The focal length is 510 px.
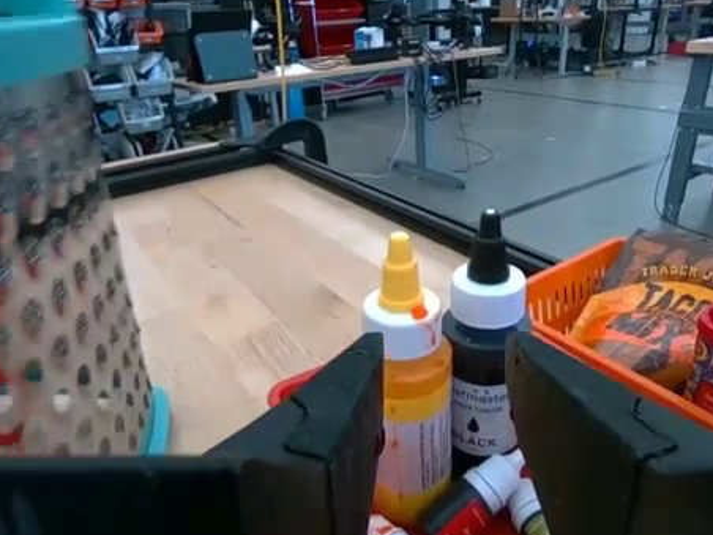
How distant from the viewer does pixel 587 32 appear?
5.85 metres

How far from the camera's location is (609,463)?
0.06 meters

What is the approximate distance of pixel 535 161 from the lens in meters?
3.38

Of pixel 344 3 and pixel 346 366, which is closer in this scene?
pixel 346 366

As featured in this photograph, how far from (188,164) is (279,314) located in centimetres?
37.6

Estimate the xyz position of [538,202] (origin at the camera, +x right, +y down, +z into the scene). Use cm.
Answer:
(100.1, -35.5, 272.3)

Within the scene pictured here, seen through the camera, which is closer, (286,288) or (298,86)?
(286,288)

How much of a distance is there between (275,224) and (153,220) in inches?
5.40

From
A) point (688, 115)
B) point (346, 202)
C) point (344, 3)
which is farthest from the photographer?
point (344, 3)

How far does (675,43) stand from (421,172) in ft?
16.12

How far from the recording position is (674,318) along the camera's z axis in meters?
0.24

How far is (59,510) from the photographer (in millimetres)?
37

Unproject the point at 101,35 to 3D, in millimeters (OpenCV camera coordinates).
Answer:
(-917, -839, 1893)

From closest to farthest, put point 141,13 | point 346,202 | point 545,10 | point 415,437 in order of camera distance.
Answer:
point 415,437
point 346,202
point 141,13
point 545,10

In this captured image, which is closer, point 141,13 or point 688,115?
point 141,13

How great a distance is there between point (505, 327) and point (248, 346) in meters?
0.19

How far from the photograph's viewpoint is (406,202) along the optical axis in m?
0.49

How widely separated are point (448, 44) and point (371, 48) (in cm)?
59.0

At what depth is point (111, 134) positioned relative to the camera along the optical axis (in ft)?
6.72

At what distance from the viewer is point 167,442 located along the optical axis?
25.8cm

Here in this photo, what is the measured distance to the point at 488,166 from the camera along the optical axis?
335.0 centimetres

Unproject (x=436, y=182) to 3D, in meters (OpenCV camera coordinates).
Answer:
(0.499, -0.528, 3.134)

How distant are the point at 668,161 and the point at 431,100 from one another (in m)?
1.60
